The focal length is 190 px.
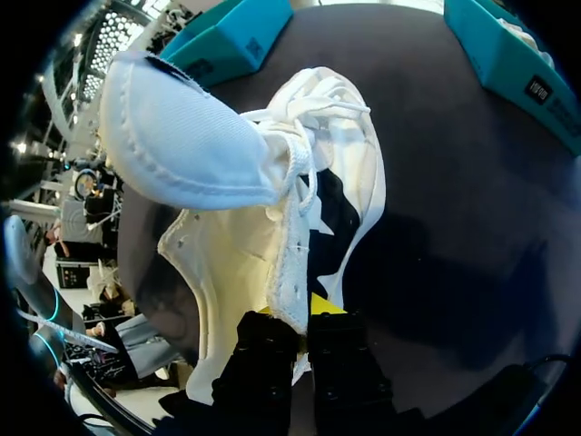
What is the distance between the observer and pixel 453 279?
0.518 feet

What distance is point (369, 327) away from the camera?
187mm

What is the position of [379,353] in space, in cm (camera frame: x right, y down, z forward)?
(9.3, 15.7, 17.8)

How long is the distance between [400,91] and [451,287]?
0.256 metres

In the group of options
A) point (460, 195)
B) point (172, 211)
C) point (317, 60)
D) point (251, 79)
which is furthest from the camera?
point (172, 211)

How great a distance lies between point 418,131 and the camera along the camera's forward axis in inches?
7.15

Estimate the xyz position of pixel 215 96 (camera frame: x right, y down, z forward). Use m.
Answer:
(-0.187, -0.271, 0.313)

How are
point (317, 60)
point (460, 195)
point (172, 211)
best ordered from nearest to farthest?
point (460, 195) < point (317, 60) < point (172, 211)

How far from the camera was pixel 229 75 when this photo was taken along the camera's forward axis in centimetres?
28.7

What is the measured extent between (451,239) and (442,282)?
0.049m

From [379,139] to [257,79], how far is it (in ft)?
0.832

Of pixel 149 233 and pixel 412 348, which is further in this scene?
pixel 149 233

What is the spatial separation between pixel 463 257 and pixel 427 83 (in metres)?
0.240

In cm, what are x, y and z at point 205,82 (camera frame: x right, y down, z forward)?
(-22.0, -31.8, 30.2)

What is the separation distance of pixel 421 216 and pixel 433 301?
96 mm

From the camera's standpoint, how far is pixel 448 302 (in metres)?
0.157

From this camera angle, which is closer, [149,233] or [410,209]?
[410,209]

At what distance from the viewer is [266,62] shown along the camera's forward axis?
27.4cm

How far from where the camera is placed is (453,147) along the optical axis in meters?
0.165

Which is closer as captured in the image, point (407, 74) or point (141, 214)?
point (407, 74)

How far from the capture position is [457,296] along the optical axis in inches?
6.02

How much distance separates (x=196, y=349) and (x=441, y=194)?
48.2 cm

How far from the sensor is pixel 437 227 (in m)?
0.171
